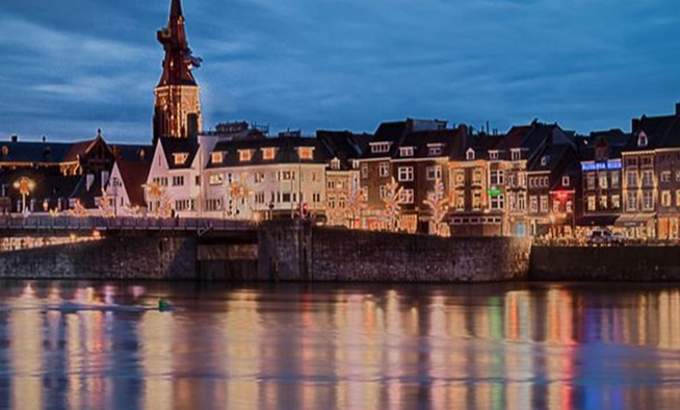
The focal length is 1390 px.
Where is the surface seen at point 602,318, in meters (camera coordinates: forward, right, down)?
(56.89, 10.71, 4.65)

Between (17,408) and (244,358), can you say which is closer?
(17,408)

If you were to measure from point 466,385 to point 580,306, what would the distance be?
3022 centimetres

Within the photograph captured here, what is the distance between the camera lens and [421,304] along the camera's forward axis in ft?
220

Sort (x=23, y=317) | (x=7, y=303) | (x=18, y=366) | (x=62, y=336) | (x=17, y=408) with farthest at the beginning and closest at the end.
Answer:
(x=7, y=303)
(x=23, y=317)
(x=62, y=336)
(x=18, y=366)
(x=17, y=408)

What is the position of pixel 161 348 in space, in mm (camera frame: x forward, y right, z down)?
(45038, -5775, 4631)

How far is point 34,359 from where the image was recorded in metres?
41.2

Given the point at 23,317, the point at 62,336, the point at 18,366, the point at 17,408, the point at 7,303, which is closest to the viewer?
the point at 17,408

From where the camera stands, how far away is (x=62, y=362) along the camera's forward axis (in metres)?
40.5

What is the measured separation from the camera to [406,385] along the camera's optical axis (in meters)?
35.2

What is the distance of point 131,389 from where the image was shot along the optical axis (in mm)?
34230

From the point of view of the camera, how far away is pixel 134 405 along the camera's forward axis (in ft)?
104

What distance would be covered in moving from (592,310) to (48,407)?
3512 cm

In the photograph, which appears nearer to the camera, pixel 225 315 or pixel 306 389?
pixel 306 389

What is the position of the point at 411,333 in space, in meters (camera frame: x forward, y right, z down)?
(50.70, 2.59, 4.68)

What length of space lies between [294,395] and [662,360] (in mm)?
13350

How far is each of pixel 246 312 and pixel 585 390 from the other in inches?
1166

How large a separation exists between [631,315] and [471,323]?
25.2ft

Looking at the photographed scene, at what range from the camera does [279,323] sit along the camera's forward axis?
55.5m

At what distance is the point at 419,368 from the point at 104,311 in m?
27.3

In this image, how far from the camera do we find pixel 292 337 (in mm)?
48947

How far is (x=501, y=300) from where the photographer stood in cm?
6978

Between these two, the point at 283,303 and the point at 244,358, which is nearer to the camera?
the point at 244,358
